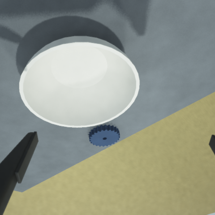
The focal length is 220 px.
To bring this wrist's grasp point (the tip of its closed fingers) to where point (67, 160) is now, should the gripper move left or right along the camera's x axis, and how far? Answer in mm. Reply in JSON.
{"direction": "left", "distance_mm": 76}

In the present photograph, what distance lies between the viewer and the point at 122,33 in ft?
0.668

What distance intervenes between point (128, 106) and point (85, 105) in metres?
0.051

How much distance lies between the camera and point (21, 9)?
17.5 centimetres

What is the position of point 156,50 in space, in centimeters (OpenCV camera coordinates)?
(4.9, -5.7, 22.3)

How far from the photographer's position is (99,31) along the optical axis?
0.199 metres

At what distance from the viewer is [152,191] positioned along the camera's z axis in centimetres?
270.9

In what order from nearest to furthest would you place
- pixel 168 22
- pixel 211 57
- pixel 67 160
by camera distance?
pixel 168 22, pixel 211 57, pixel 67 160

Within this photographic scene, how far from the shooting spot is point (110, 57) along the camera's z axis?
0.212 meters

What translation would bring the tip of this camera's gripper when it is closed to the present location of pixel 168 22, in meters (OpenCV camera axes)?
(0.045, -0.094, 0.071)

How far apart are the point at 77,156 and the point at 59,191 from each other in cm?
218.1

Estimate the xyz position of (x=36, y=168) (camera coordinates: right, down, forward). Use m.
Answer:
(-0.122, 0.104, 0.381)

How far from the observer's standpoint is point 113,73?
22.7 centimetres

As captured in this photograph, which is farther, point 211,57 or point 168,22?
point 211,57

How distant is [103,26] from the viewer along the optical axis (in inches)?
7.71

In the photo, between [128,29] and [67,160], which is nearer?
[128,29]

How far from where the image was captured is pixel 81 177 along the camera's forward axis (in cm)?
216.2

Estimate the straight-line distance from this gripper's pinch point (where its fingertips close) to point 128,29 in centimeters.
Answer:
11.3

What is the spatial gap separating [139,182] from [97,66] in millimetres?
2394

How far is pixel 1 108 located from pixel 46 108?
0.070m

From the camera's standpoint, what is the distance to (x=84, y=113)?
0.802 feet

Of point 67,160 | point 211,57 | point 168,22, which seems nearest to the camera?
point 168,22

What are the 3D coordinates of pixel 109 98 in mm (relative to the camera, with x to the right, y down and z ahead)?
(3, -9, 239)

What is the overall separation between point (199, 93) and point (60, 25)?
0.189 meters

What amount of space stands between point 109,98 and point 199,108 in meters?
1.433
